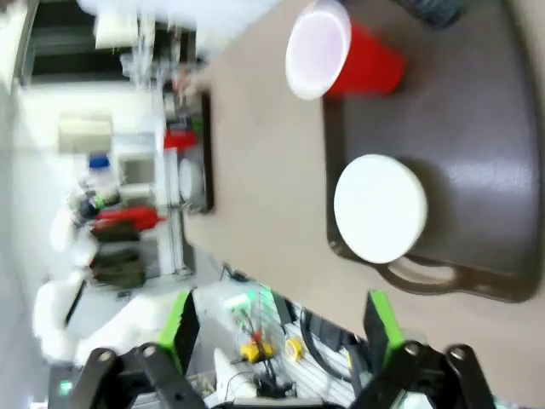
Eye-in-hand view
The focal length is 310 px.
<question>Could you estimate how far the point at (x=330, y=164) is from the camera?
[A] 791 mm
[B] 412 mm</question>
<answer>B</answer>
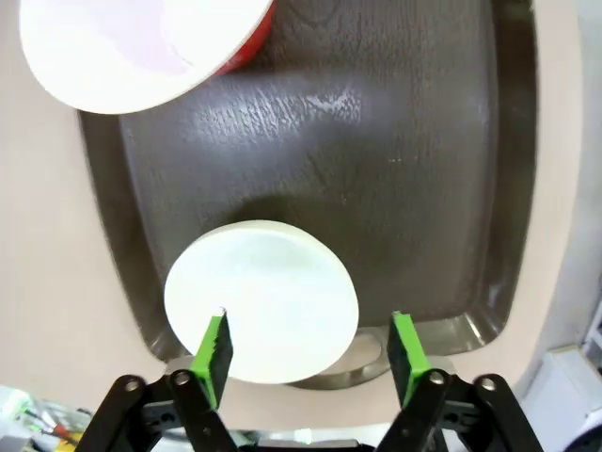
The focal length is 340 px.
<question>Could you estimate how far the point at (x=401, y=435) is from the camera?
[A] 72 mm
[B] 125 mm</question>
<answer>A</answer>
